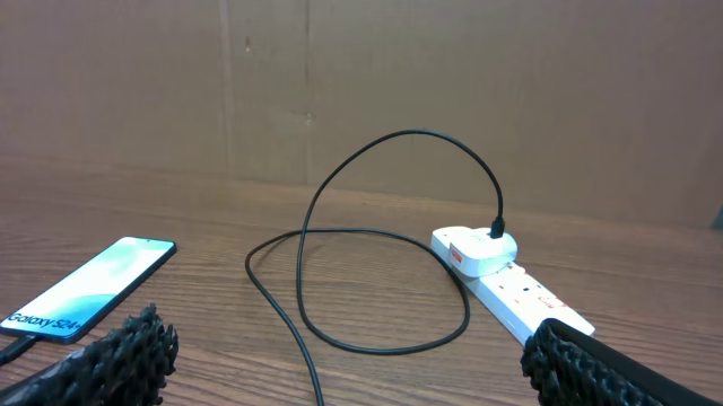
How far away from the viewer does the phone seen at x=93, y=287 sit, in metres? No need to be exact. The camera is 0.37 metres from the phone seen at x=93, y=287.
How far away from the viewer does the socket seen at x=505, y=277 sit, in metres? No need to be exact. The camera is 0.38 metres from the socket seen at x=505, y=277.
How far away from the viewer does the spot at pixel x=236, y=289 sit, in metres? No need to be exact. The camera is 0.39 metres from the spot at pixel x=236, y=289.
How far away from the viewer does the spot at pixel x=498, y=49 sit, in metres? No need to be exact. The camera is 0.52 metres from the spot at pixel x=498, y=49.
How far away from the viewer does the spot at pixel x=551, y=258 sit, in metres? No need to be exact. The camera is 0.47 metres from the spot at pixel x=551, y=258.
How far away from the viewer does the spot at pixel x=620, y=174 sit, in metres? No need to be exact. The camera is 0.56 metres from the spot at pixel x=620, y=174.
